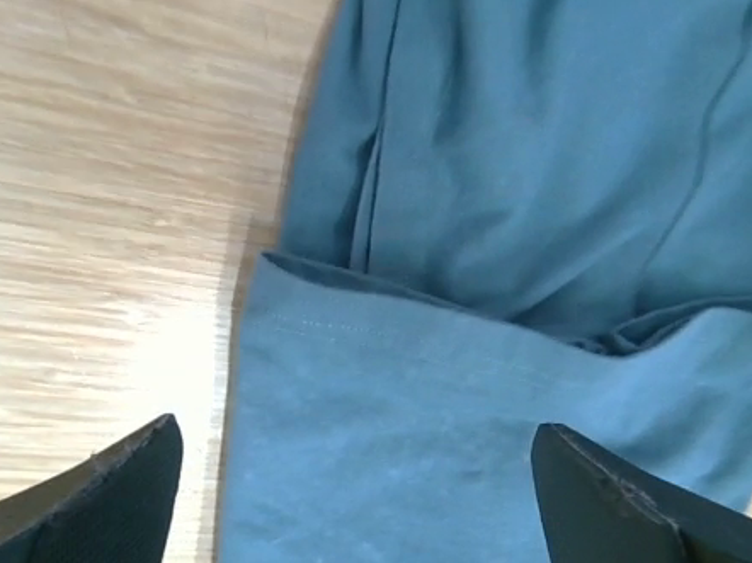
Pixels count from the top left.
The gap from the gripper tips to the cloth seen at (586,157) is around 149 millimeters.
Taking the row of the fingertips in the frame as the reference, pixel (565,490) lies below it.
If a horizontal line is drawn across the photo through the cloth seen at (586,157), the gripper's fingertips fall below it.
